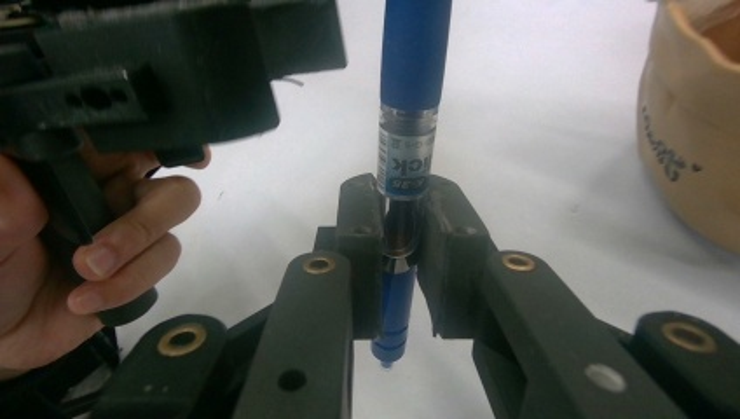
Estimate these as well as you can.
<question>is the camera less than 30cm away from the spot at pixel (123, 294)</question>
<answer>Yes.</answer>
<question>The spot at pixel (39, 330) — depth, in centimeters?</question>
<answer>Around 15.7cm.</answer>
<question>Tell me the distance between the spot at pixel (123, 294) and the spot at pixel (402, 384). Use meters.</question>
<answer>Around 0.124m.</answer>
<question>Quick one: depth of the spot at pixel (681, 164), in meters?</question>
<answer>Around 0.119m.</answer>
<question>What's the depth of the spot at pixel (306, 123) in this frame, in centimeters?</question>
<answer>Around 32.8cm.</answer>
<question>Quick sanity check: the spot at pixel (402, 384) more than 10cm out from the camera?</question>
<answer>Yes.</answer>
